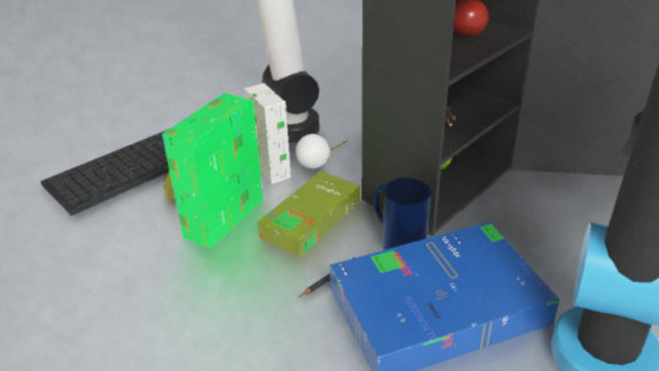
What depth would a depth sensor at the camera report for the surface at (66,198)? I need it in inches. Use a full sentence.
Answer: The surface at (66,198) appears at a camera distance of 45.4 in.
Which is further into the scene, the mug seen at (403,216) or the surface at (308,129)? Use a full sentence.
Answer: Of the two, the mug seen at (403,216) and the surface at (308,129), the farther is the surface at (308,129).
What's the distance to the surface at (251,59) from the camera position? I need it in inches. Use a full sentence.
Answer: From the viewpoint of this photo, the surface at (251,59) is 65.9 in away.
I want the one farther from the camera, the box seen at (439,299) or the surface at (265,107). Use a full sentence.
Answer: Given the box seen at (439,299) and the surface at (265,107), the farther one from the lens is the surface at (265,107).
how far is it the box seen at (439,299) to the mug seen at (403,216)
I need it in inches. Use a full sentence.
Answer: Measured in 3D, the distance from the box seen at (439,299) to the mug seen at (403,216) is 5.8 in.
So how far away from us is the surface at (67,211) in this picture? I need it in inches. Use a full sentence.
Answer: The z-distance from the camera to the surface at (67,211) is 44.9 in.
